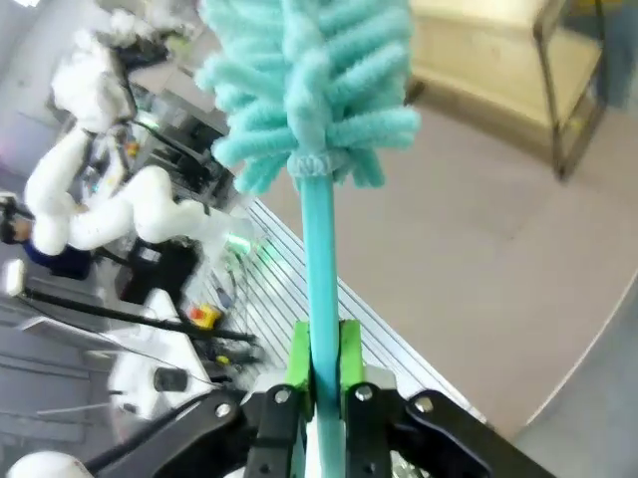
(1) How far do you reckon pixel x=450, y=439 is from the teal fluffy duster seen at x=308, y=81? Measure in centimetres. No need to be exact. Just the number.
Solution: 10
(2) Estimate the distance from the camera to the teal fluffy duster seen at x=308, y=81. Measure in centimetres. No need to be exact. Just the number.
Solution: 9
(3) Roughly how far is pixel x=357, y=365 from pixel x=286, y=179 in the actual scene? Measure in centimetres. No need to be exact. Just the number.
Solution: 86
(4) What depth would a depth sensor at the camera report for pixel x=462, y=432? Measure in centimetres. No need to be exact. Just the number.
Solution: 8
